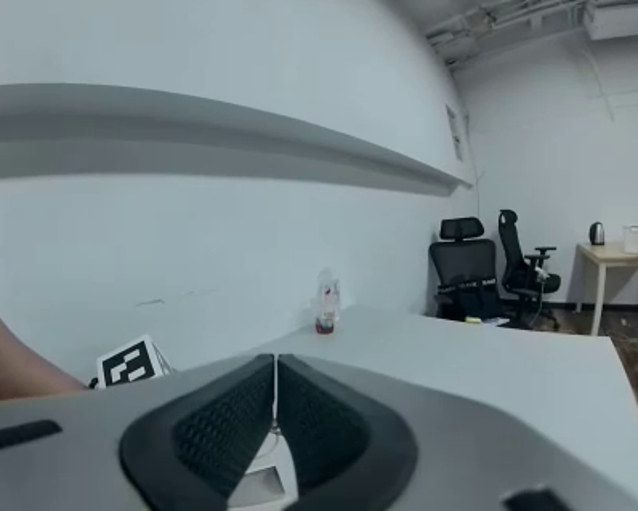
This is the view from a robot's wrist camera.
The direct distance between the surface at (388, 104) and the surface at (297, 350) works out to 124 cm.
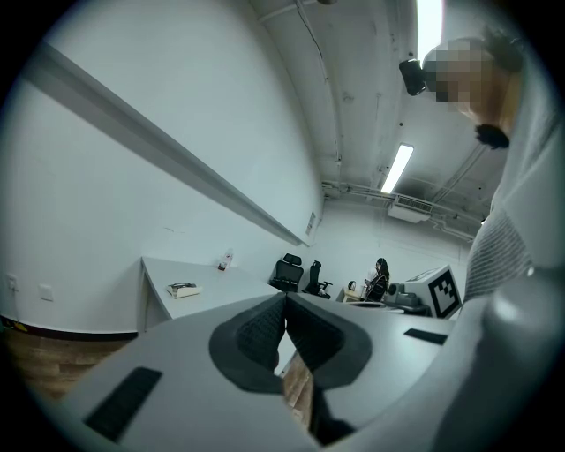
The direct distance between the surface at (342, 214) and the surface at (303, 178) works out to 230 cm.
